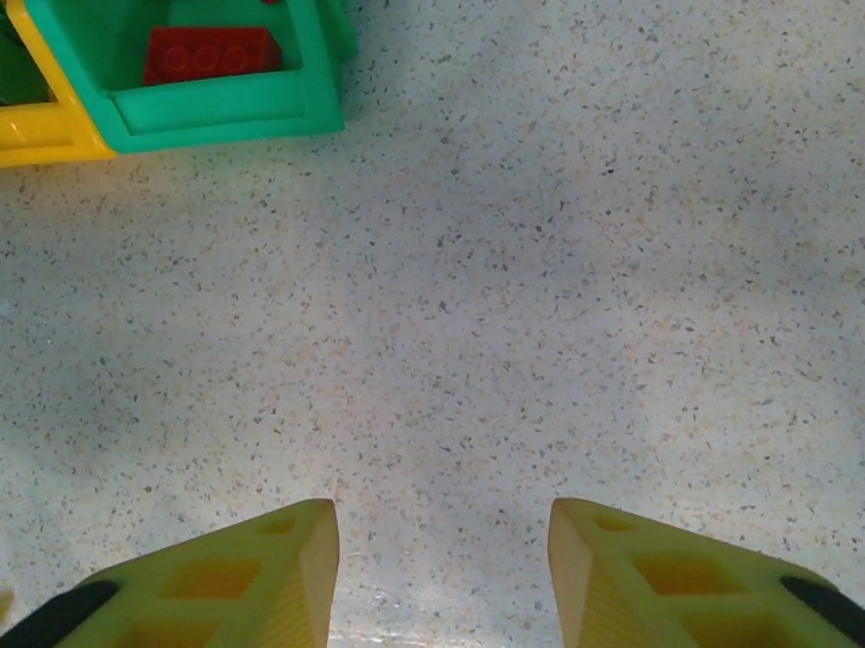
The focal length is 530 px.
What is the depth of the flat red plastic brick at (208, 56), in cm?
26.9
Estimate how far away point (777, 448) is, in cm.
22.8
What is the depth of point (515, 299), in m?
0.25
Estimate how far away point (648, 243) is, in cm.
24.5
